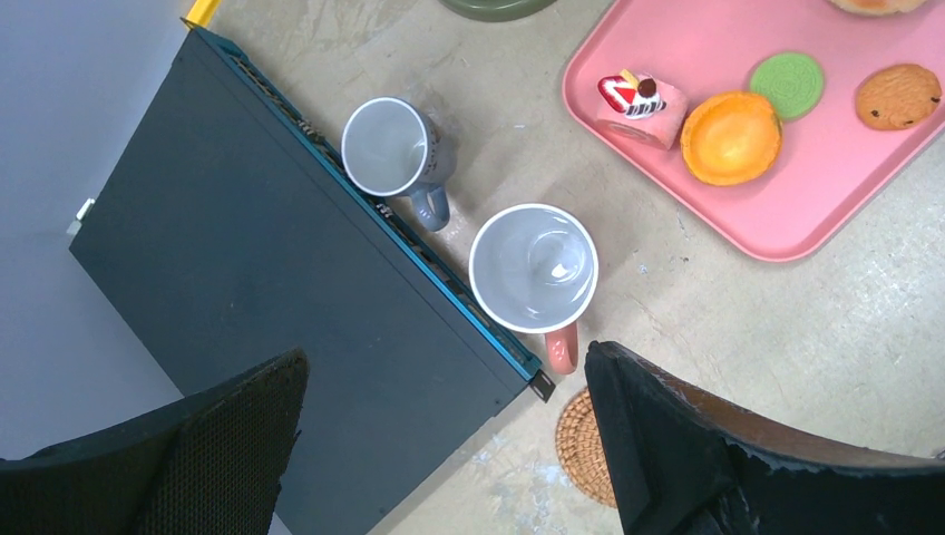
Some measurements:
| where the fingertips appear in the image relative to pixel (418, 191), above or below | below |
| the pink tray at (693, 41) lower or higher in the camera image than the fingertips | higher |
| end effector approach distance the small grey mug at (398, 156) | 21.4 cm |
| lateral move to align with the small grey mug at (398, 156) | left 5.1 cm |
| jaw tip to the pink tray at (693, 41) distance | 32.3 cm |
